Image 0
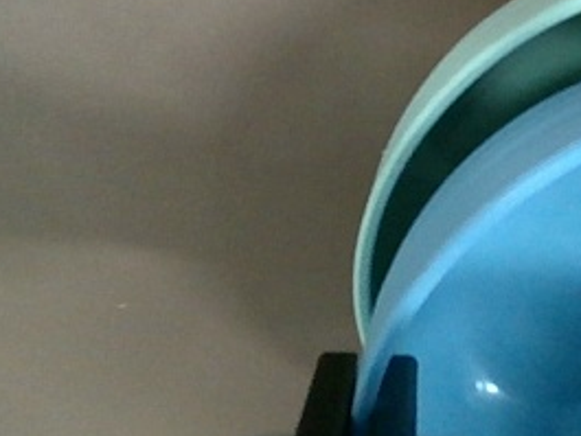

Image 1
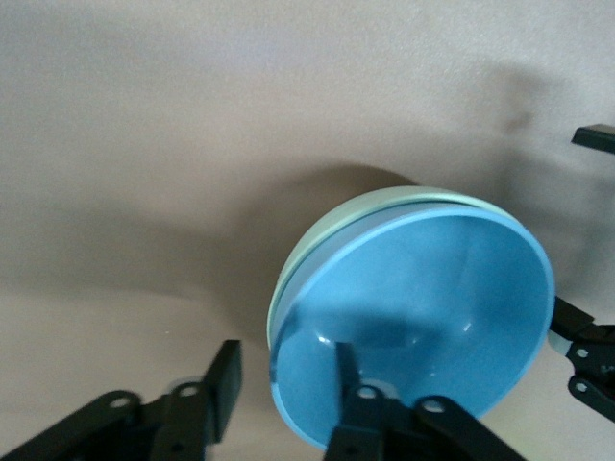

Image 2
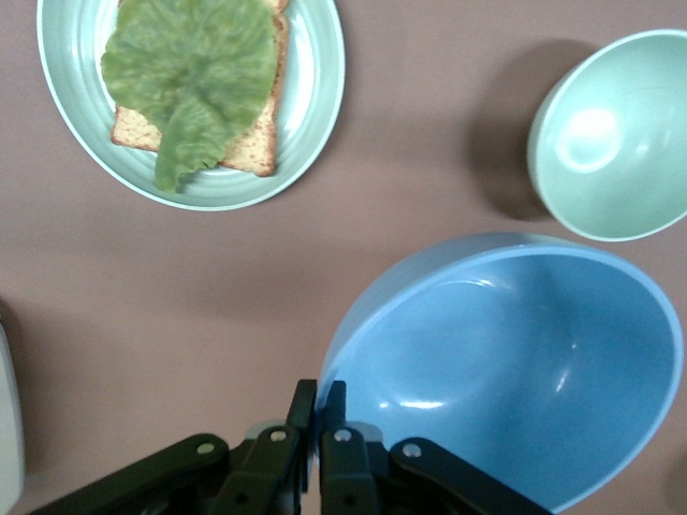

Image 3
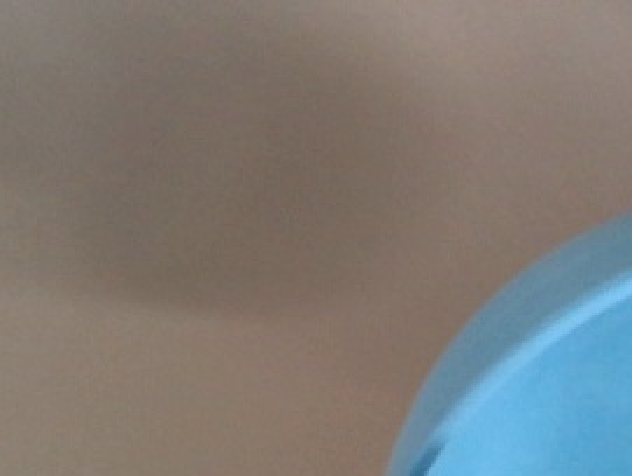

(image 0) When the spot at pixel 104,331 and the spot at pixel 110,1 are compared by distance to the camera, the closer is the spot at pixel 110,1.
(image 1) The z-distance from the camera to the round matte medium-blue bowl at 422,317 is 0.20 m.
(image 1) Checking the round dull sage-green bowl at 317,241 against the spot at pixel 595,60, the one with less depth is the round dull sage-green bowl at 317,241.
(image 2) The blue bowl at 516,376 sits 0.20 m from the camera.
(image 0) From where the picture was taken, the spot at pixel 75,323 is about 0.25 m away.
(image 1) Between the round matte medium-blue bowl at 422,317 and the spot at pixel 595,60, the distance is 0.15 m.
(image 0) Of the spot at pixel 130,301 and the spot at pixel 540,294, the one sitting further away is the spot at pixel 130,301.
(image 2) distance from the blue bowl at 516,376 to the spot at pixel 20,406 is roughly 0.44 m
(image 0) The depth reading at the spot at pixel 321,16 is 0.19 m.
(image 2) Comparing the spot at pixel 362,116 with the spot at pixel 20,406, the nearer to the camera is the spot at pixel 362,116.
